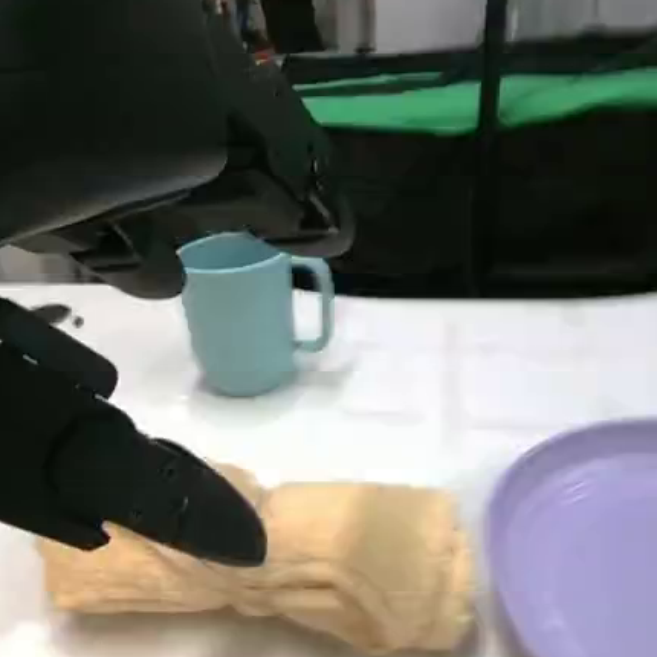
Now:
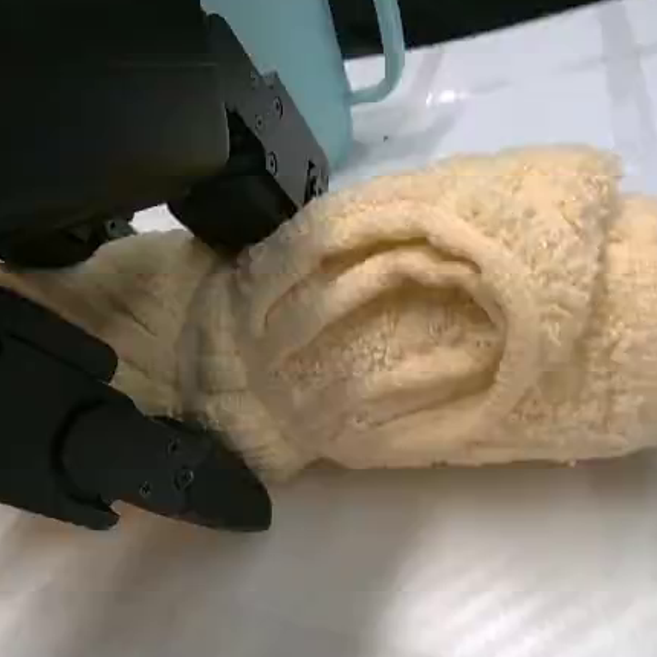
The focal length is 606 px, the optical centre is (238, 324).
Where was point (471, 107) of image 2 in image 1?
[367, 360]
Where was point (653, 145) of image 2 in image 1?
[462, 423]
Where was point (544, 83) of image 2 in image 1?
[411, 357]
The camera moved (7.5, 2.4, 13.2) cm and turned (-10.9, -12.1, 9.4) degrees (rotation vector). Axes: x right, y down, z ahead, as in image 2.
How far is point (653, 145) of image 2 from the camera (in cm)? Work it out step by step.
In image 1: (462, 423)
Lens distortion: too large to triangulate
Depth by eye ≈ 19.8 cm
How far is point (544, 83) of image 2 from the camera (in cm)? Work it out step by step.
In image 1: (411, 357)
Lens distortion: small
Without the rotation = (411, 357) rotated by (10.9, 12.1, -9.4) degrees = (557, 196)
Parallax in y = 196 - 83 = 113 px
Pixels from centre = 196 - 324 = -128 px
Depth = (focal length · move down - pixels from centre · move ahead) / parallax = (606 · 2.4 - (-128) · 13.2) / 113 = (1454.4 - (-1689.6)) / 113 = 3144 / 113 = 27.8 cm
